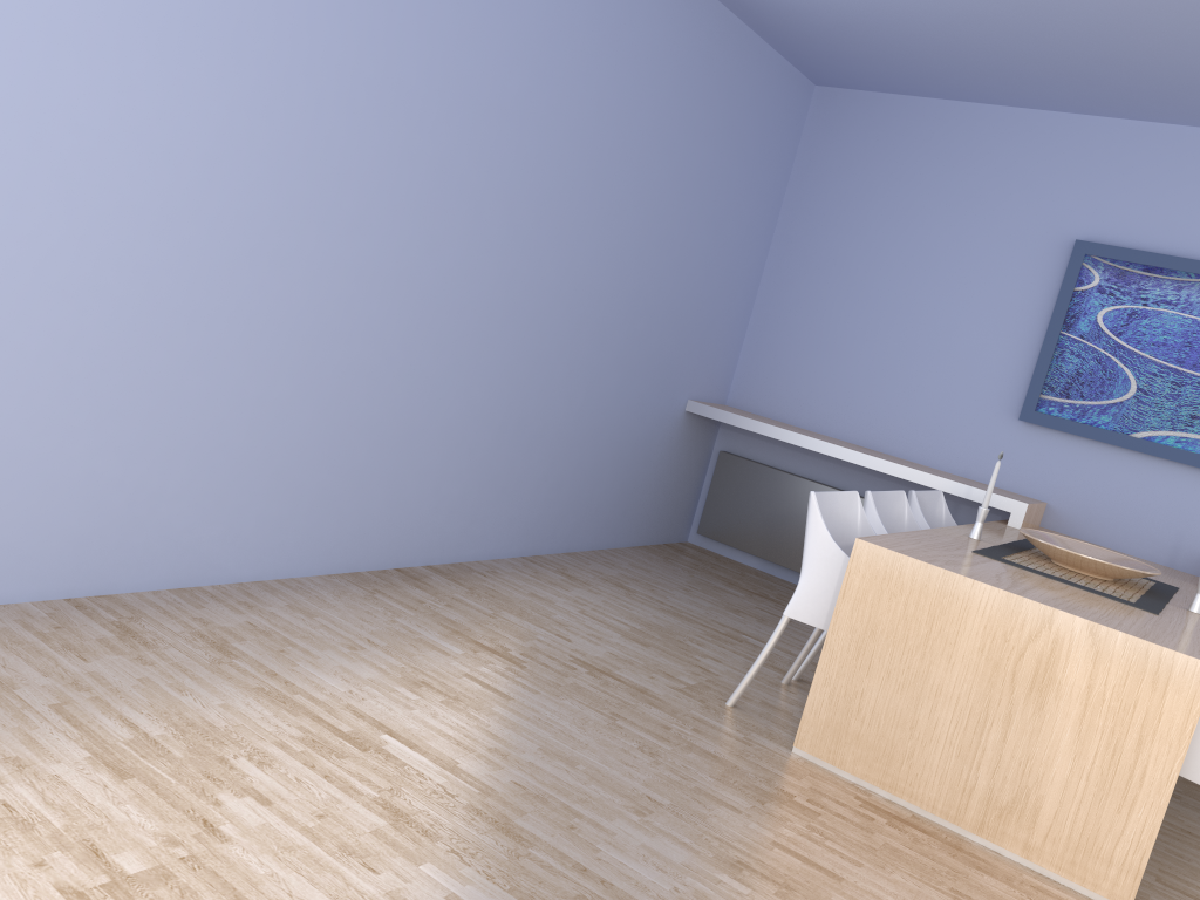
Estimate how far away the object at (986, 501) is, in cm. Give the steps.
Endpoints: (1003, 454), (973, 539)
Actual size ~ 34.1 cm
Size in the image = sqrt((1003 - 973)**2 + (539 - 454)**2) = 90 px
Focal length ~ 1040 px
Distance = focal length * actual size / size in the image = 1040 * 34.1 / 90 = 394.0 cm
